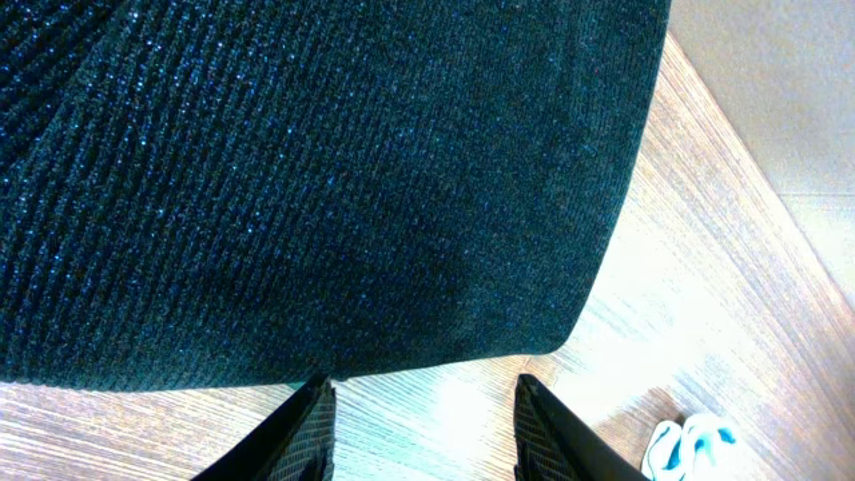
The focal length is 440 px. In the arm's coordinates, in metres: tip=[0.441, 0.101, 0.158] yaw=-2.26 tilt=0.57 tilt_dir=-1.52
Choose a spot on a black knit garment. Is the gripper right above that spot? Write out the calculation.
Black knit garment: pixel (315, 178)
Where the gripper would land: (369, 344)
Error right in the picture: about -0.019 m
Error up in the picture: about 0.048 m
Picture right, in the arm's axes = (cos(yaw), sin(yaw)) = (cos(-2.26), sin(-2.26)) = (-0.636, -0.772)
Picture up, in the arm's axes = (-sin(yaw), cos(yaw)) = (0.772, -0.636)
Move = error right * picture right + error up * picture up = -0.019 * (-0.636, -0.772) + 0.048 * (0.772, -0.636) = (0.049, -0.016) m
New position = tip + move = (0.441, 0.101) + (0.049, -0.016) = (0.490, 0.085) m
Distance to move = sqrt(0.049^2 + (-0.016)^2) = 0.052 m
Lined up (within 0.02 m)? 0.052 >= 0.02, so no
